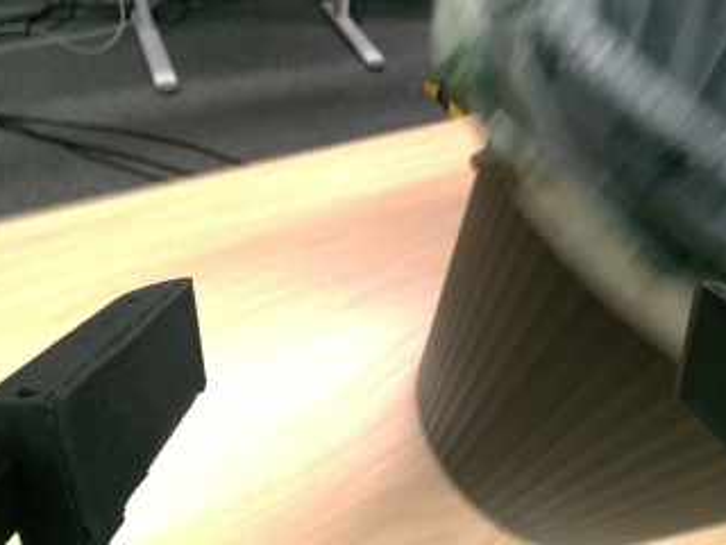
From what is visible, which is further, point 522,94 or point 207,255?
point 207,255

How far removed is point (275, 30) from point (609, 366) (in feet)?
6.80

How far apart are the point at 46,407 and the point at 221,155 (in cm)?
148.3

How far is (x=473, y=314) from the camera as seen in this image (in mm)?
218

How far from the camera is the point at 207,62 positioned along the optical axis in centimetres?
173.9

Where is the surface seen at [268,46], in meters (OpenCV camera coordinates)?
(-0.348, -0.844, 1.861)

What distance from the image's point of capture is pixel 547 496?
0.23 metres

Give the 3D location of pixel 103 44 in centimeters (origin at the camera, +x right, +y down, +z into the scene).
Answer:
(-87.7, -77.4, 171.9)

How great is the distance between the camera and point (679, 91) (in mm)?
262

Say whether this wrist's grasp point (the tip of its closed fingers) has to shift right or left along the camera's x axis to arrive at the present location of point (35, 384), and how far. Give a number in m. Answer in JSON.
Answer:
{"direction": "left", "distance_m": 0.054}

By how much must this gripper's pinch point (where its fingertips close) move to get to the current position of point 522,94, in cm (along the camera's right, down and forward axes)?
(2.6, -5.5, 1.6)

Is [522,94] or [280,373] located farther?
[280,373]

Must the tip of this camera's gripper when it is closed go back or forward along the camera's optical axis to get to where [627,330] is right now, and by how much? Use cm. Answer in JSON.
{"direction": "forward", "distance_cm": 3.0}

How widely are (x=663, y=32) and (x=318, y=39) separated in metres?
1.91

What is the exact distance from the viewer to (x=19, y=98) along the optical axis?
4.879 feet

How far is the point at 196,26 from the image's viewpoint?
1.88 m

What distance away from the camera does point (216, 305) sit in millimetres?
380

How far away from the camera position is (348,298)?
1.305ft

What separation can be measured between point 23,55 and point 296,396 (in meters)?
1.81

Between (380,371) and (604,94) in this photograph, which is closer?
(604,94)

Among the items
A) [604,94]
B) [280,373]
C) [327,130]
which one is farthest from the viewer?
[327,130]

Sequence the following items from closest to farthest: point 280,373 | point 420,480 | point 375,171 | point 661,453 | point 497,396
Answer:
point 661,453
point 497,396
point 420,480
point 280,373
point 375,171

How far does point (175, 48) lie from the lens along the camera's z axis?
1.76 meters

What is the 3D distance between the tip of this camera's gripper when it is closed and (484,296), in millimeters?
95

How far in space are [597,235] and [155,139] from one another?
152.8 centimetres

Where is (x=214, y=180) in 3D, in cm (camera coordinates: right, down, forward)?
(-13.7, -8.5, 46.6)
